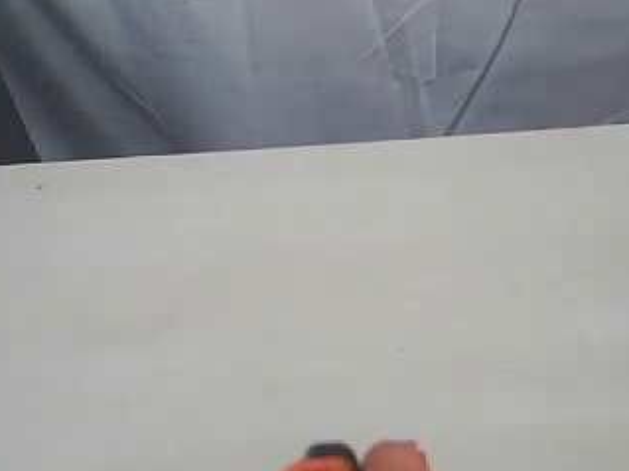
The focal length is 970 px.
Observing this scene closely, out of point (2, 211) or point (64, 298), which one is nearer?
point (64, 298)

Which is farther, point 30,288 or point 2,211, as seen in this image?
point 2,211

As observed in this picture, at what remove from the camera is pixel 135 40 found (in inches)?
34.52

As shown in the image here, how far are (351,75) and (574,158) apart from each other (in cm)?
26.2

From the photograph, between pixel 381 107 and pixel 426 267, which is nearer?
pixel 426 267

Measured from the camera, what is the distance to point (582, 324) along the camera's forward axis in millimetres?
484

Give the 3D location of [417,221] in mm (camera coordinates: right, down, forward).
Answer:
(63, -9, 597)

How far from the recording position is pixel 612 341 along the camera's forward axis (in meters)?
0.468

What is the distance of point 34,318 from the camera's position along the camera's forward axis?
1.734 feet

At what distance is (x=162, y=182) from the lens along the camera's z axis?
0.678m

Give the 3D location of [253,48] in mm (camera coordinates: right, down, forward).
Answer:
(-53, -165, 860)

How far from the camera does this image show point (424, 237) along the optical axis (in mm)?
578

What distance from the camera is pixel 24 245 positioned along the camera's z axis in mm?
605

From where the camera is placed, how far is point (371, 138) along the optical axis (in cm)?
88.8

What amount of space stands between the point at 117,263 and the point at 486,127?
41.8cm

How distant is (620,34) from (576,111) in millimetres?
76

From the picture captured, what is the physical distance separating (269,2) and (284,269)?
357mm

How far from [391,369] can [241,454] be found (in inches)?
3.44

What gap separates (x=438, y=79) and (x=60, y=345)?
469 millimetres

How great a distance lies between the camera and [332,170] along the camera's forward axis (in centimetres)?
67.5

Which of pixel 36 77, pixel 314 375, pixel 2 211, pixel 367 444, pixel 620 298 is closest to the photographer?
pixel 367 444

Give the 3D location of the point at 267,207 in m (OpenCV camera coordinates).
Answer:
(-0.031, -0.018, 0.629)

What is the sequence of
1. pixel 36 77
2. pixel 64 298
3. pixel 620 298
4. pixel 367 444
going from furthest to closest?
pixel 36 77 > pixel 64 298 > pixel 620 298 > pixel 367 444
